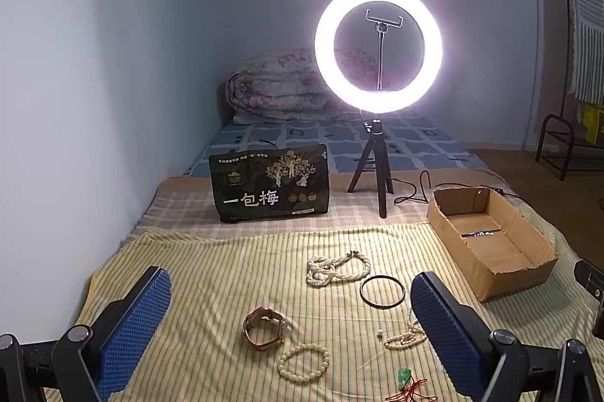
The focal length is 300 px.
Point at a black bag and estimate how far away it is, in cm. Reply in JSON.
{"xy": [271, 181], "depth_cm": 60.8}
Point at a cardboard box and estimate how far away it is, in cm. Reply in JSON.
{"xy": [499, 252], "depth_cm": 45.8}
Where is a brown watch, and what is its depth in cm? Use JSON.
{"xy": [261, 314], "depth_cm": 39.0}
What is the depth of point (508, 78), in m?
1.652
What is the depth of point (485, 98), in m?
1.751
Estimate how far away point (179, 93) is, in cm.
89.0
